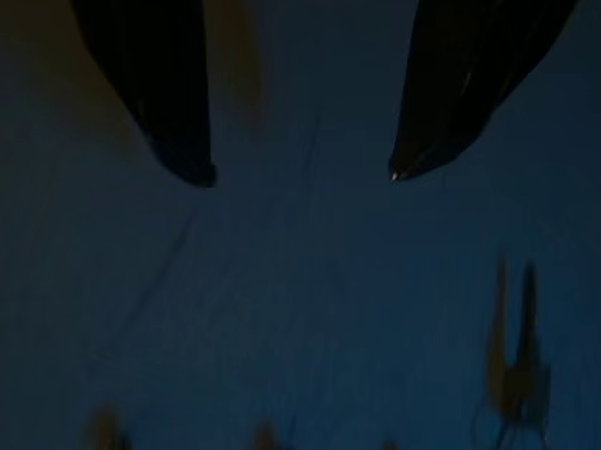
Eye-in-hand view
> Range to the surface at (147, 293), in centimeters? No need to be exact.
That's 14 centimeters.
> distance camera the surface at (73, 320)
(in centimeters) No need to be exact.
Estimated at 13 centimeters.
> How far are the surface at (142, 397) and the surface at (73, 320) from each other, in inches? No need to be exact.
They're about 1 inch apart.
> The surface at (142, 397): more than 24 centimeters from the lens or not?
No.
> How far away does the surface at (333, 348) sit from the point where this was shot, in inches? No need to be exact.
Roughly 6 inches from the viewpoint.
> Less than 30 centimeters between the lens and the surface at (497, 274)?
Yes.
